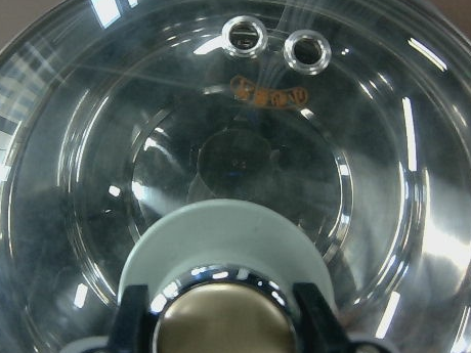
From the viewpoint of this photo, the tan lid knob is five inches away.
